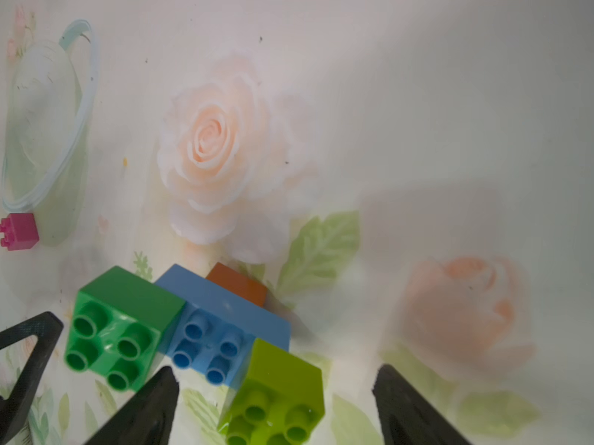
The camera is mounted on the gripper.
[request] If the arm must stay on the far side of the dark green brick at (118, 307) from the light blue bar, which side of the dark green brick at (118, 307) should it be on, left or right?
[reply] left
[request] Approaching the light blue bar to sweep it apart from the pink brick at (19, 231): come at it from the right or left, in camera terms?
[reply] left
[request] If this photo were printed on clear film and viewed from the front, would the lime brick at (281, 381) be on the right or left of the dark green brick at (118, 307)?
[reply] right
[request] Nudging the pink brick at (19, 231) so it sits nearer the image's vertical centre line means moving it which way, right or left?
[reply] right
